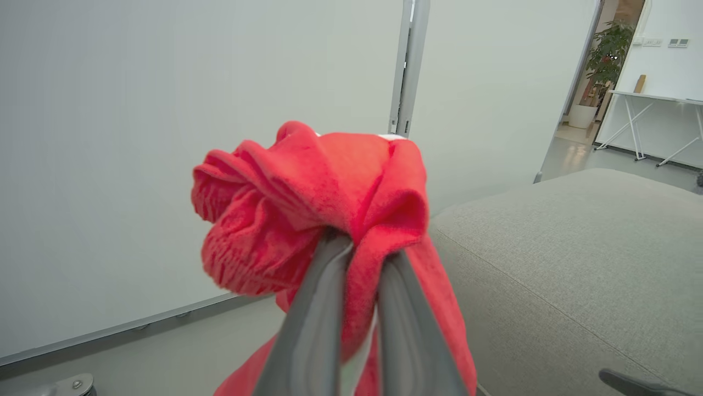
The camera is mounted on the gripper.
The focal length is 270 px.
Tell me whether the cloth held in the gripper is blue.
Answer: No, it's red.
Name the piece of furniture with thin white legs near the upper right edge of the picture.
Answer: A white table
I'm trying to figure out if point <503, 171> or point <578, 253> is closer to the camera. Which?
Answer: point <578, 253>
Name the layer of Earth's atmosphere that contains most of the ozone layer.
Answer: The stratosphere
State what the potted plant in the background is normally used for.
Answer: It is normally used to decorate an indoor space.
